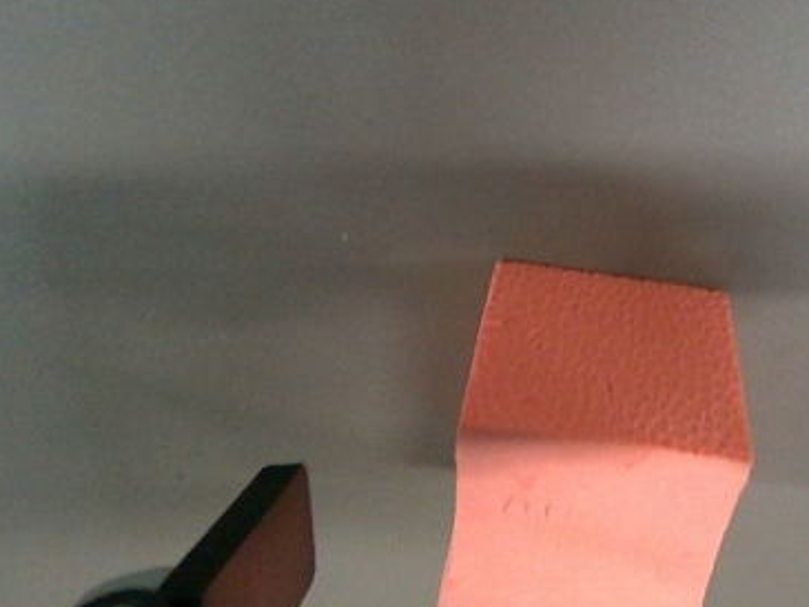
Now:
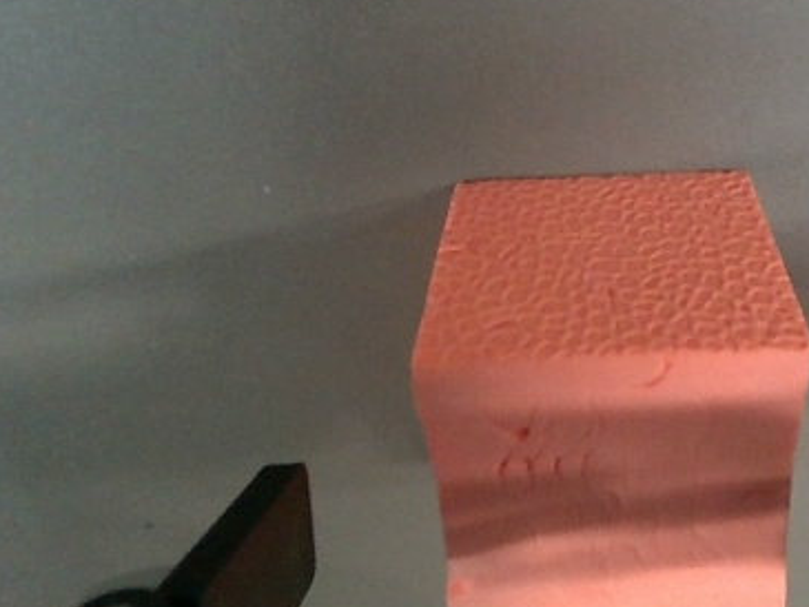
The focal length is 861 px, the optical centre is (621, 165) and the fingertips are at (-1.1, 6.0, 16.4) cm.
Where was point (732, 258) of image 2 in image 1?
[704, 373]
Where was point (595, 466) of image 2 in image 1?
[575, 516]
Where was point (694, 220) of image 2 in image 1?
[680, 332]
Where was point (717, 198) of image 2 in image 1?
[700, 315]
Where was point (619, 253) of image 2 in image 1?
[619, 352]
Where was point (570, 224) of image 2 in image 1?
[584, 318]
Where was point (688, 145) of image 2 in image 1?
[684, 264]
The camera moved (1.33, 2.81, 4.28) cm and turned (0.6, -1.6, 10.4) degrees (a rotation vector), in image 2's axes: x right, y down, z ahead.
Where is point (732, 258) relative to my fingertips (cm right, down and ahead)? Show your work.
In image 1: (704, 373)
Lens distortion: small
Without the rotation = (704, 373) rotated by (-0.6, 1.6, -10.4) degrees = (766, 363)
Shift in y = 363 - 258 = 105 px
Pixels from centre = 363 - 165 = 198 px
Depth = (focal length * move down - pixels from centre * move ahead) / shift = (861 * 2.81 - 198 * 4.28) / 105 = (2419.41 - 847.44) / 105 = 1571.97 / 105 = 15.0 cm
Right of the camera = (x - centre x) * depth / focal length = (732 - 621) * 15.0 / 861 = 1.9 cm
Down from the camera = (y - centre y) * depth / focal length = (258 - 165) * 15.0 / 861 = 1.6 cm
Offset = (right, down, depth) - fingertips = (1.9, 1.6, 15.0) - (-1.1, 6.0, 16.4) = (3.0, -4.4, -1.4) cm
If I closed now, would that point be between the fingertips? no
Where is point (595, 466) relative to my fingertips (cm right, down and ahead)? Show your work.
In image 1: (575, 516)
Lens distortion: small
Without the rotation = (575, 516) rotated by (-0.6, 1.6, -10.4) degrees = (664, 527)
Shift in x = 664 - 595 = 69 px
Pixels from centre = 664 - 621 = 43 px
Depth = (focal length * move right - pixels from centre * move ahead) / shift = (861 * 1.33 - 43 * 4.28) / 69 = (1145.13 - 184.04) / 69 = 961.09 / 69 = 13.9 cm
Right of the camera = (x - centre x) * depth / focal length = (595 - 621) * 13.9 / 861 = -0.4 cm
Down from the camera = (y - centre y) * depth / focal length = (466 - 165) * 13.9 / 861 = 4.9 cm
Offset = (right, down, depth) - fingertips = (-0.4, 4.9, 13.9) - (-1.1, 6.0, 16.4) = (0.7, -1.1, -2.5) cm
If I closed now, would that point be between the fingertips? maybe
